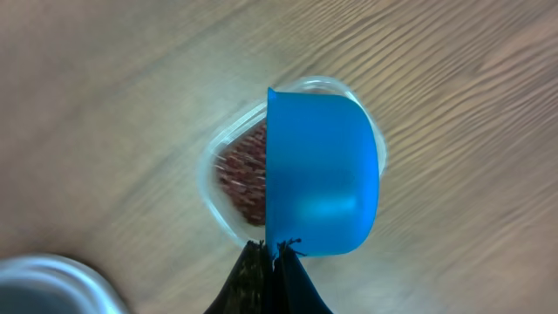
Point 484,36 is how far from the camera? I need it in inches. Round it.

Roughly 13 in

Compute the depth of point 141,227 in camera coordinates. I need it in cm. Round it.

Roughly 30 cm

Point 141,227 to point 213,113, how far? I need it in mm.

Roughly 144 mm

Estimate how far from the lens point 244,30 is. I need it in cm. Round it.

Roughly 31 cm

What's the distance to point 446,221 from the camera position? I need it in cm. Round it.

Roughly 32 cm

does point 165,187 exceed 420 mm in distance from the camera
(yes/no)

No

